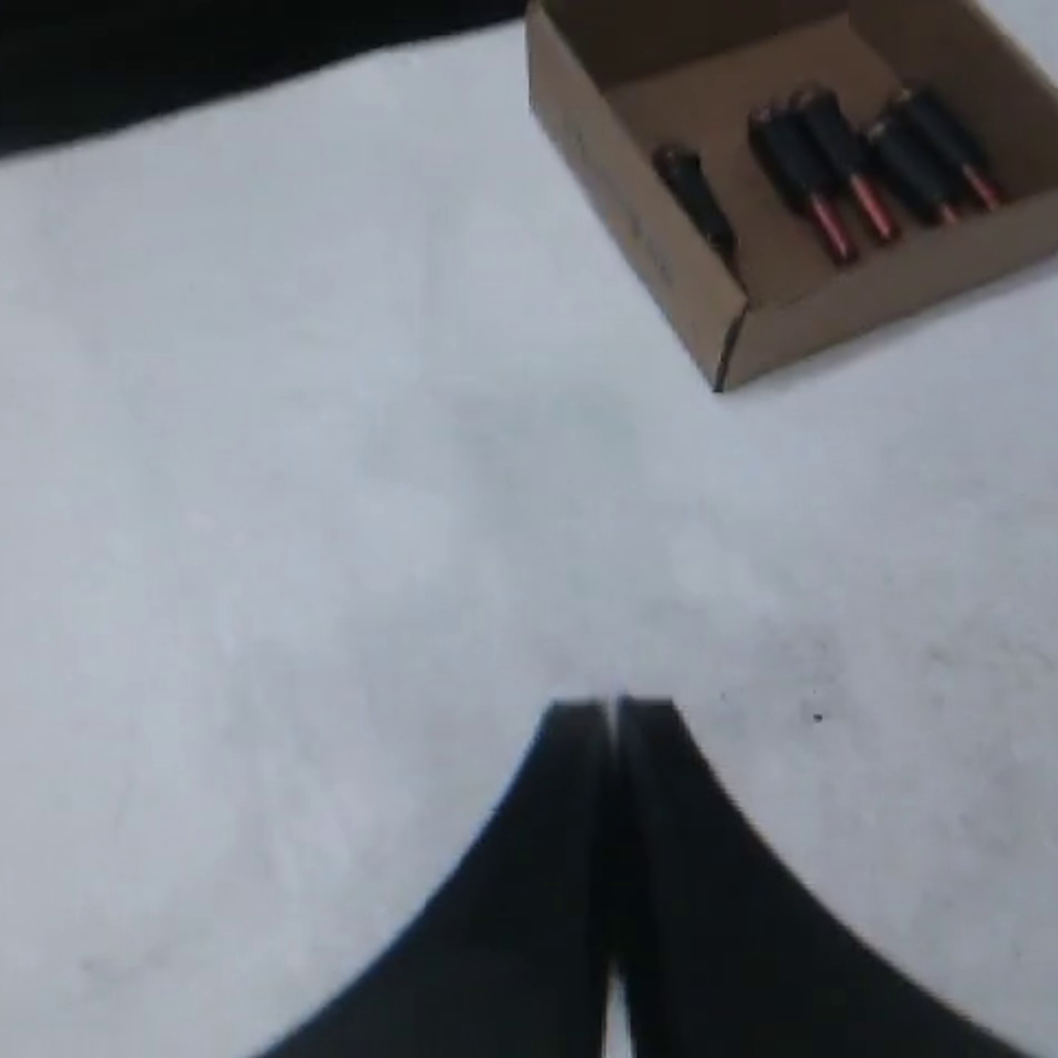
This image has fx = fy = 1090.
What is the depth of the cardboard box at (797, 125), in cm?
46.6
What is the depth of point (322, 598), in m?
0.353
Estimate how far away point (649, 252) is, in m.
0.425
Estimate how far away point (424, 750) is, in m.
0.330
